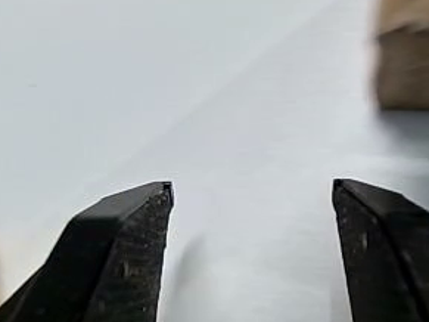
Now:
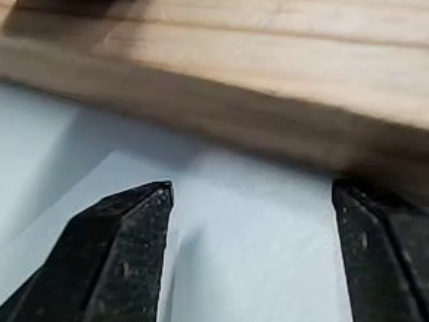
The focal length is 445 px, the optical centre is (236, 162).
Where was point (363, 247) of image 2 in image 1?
on the gripper
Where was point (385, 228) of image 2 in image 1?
on the gripper
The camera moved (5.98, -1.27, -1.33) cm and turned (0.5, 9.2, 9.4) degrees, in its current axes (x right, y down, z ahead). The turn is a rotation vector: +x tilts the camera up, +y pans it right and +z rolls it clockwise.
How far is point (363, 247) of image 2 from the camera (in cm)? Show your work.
Same point in image 1: it moves with the camera, so can't triangulate
Depth by eye ~ 7.8 cm
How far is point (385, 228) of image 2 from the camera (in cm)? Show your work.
Same point in image 1: it moves with the camera, so can't triangulate
Depth by eye ~ 7.0 cm
